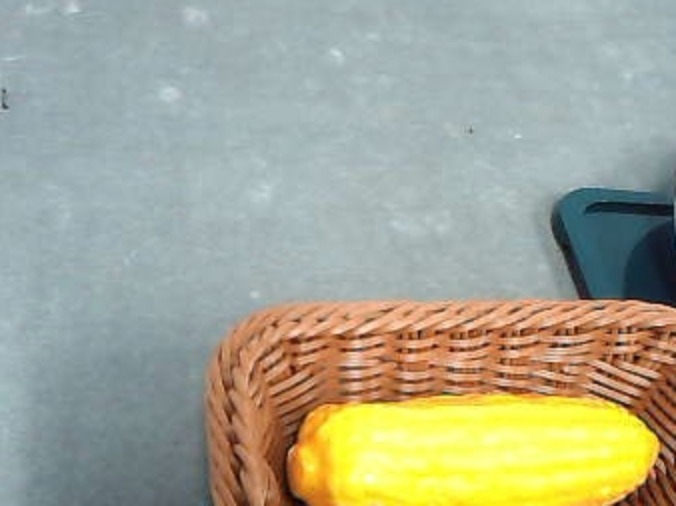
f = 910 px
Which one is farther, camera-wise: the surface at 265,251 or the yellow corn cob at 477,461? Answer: The surface at 265,251
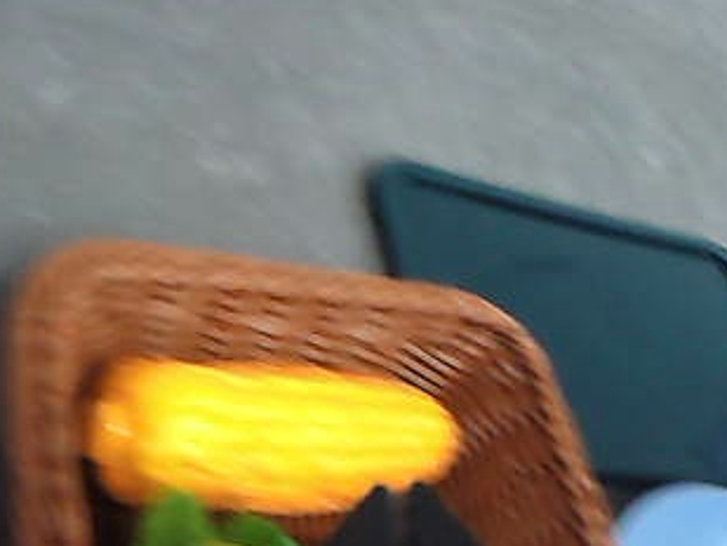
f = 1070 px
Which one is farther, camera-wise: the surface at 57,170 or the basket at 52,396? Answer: The surface at 57,170
